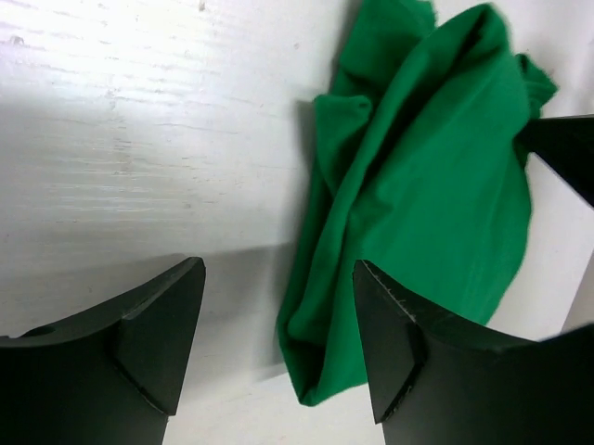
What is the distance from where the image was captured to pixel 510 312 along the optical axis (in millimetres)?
425

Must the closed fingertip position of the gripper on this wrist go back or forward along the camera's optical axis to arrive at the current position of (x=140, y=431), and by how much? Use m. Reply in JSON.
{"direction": "back", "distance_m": 0.059}

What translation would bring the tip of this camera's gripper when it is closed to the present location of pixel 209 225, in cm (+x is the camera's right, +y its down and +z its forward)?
(-2.9, -1.7, 0.5)

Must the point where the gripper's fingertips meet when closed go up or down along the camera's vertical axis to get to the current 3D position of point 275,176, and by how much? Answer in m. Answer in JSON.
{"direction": "up", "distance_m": 0.039}

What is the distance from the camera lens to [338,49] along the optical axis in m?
0.163

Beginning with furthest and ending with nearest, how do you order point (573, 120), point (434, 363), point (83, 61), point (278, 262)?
point (573, 120) → point (278, 262) → point (83, 61) → point (434, 363)

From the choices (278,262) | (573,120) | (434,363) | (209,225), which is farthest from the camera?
(573,120)

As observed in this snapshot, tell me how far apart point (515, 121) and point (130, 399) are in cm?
26.2

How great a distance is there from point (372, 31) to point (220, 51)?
7.0 centimetres

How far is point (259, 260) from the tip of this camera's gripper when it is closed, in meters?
0.029

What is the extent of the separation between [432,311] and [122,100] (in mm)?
114

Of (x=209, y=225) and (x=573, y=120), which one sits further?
(x=573, y=120)

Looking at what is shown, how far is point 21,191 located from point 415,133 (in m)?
0.155

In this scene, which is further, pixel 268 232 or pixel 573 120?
pixel 573 120

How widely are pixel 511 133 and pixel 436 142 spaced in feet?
0.349

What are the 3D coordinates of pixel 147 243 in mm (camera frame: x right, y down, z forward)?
(-55, 7, 141)

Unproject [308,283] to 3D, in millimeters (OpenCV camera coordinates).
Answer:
(9, 28, 179)

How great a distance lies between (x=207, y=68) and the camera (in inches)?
5.22

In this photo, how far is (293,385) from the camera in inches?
7.63

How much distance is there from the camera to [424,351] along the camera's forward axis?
70 mm

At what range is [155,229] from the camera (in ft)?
0.463

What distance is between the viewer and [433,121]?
166 millimetres

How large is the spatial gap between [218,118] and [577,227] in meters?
0.526

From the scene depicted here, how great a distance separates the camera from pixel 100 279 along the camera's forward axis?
135 millimetres

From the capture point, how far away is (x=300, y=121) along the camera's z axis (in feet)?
0.538

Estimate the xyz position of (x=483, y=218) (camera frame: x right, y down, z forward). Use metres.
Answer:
(0.129, -0.005, 0.242)

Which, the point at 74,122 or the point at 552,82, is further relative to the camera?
the point at 552,82
